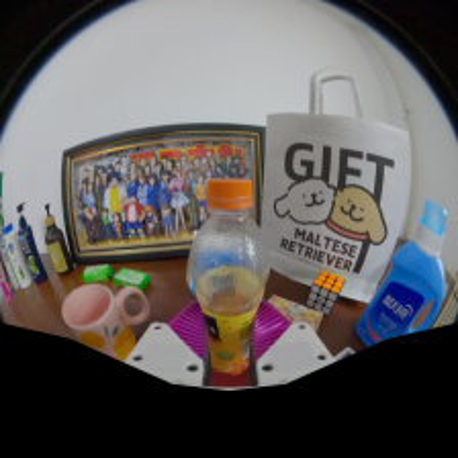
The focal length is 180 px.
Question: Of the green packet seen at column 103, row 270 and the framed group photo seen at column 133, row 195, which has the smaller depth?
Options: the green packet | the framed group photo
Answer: the green packet

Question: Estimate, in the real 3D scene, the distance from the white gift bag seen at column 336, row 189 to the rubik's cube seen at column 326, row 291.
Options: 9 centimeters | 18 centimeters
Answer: 18 centimeters

